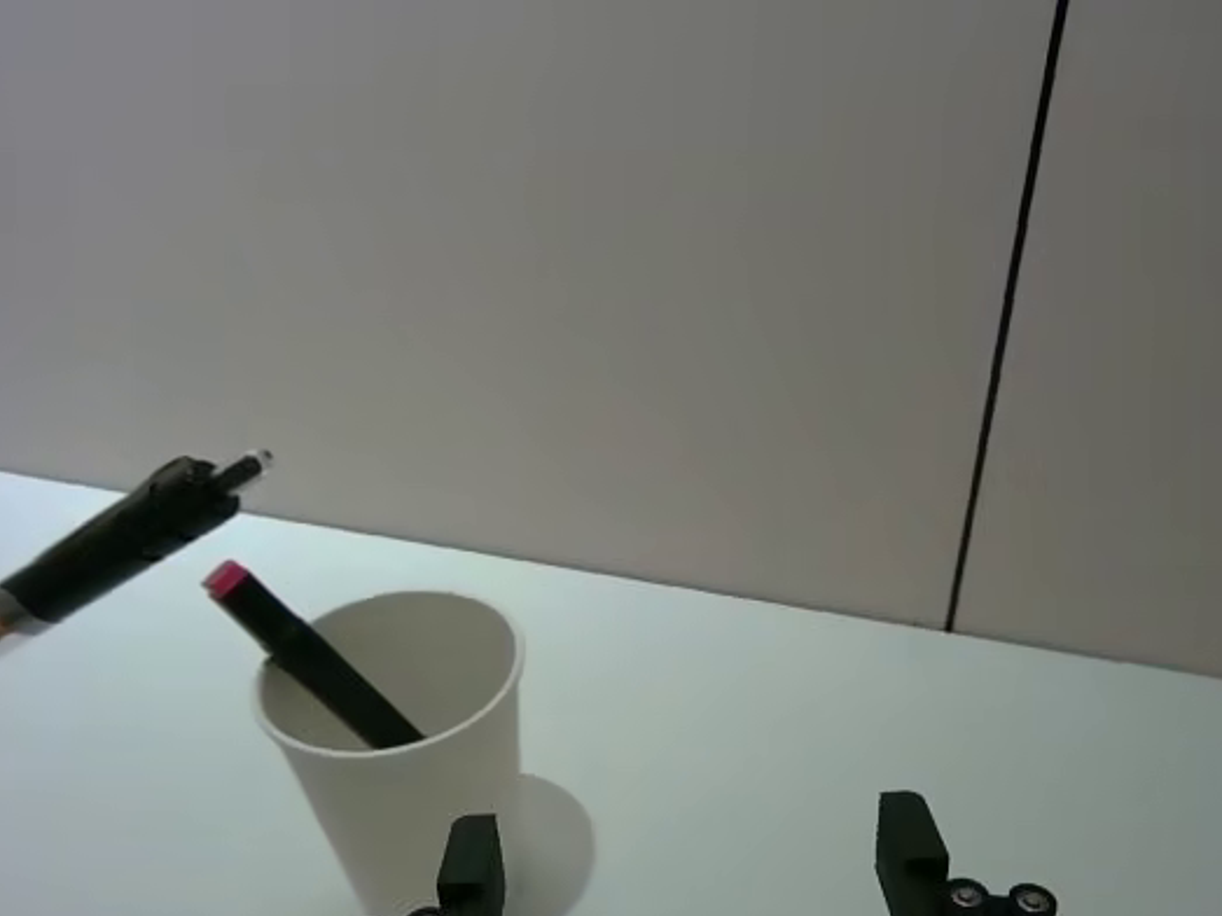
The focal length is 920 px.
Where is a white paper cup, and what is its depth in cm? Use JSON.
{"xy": [442, 653], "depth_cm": 35.3}
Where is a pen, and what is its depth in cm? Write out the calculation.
Pixel: (188, 496)
Edge pixels: (72, 534), (107, 592)
Size in the image = sqrt((107 - 72)^2 + (592 - 534)^2) = 68 px
True size ≈ 1.2 cm
Depth = focal length * true size / size in the image = 920 * 1.2 / 68 = 16.2 cm
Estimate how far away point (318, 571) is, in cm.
56.3
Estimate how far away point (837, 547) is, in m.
0.498
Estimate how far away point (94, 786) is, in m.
0.423
